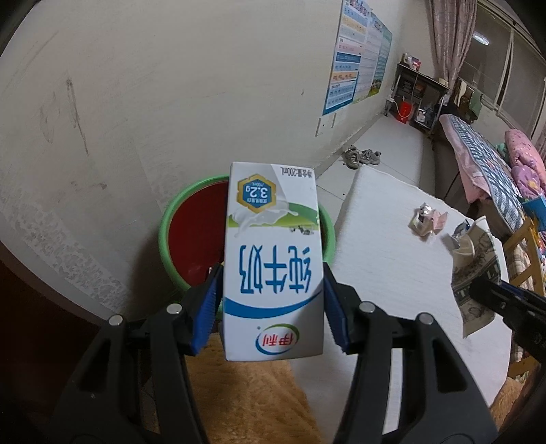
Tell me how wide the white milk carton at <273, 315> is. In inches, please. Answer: 1.9 inches wide.
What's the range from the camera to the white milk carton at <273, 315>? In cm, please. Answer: It's roughly 9.2 centimeters from the lens.
